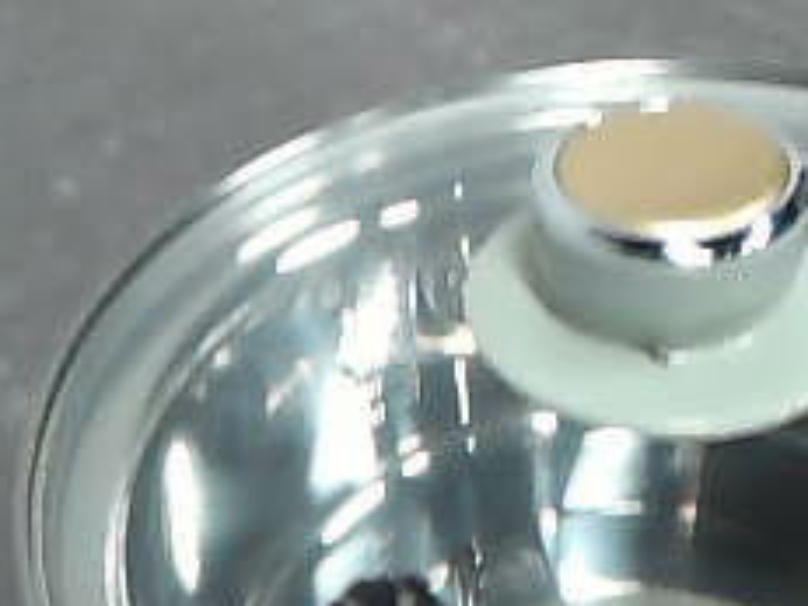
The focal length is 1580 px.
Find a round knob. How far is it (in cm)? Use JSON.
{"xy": [676, 204], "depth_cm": 25.0}
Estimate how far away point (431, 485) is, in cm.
36.5
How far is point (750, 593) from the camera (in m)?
0.384
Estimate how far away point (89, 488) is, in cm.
30.4
